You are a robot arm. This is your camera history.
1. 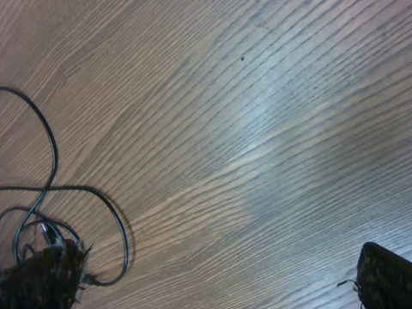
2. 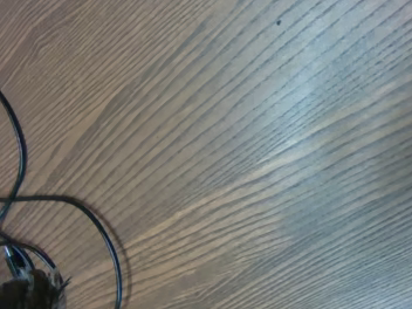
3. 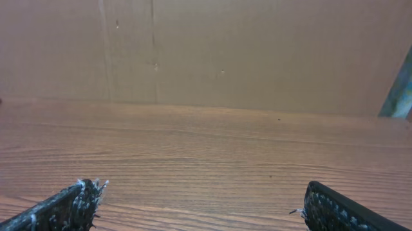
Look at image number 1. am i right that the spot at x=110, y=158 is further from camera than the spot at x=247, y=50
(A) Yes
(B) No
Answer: A
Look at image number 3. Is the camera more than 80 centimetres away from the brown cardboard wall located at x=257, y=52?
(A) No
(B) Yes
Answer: A
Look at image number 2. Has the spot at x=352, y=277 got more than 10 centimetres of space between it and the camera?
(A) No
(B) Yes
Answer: B
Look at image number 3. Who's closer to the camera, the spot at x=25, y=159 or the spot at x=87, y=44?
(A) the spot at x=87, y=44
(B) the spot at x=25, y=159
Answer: B
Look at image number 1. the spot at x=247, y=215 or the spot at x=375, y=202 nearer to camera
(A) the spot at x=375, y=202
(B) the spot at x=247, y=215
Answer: A
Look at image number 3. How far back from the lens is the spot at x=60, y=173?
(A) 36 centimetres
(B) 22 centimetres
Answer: A
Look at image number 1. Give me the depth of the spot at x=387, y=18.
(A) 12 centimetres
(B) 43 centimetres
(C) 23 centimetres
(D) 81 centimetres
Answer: C
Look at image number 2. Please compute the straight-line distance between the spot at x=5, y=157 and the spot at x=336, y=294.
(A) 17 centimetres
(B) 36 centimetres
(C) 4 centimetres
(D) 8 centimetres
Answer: B
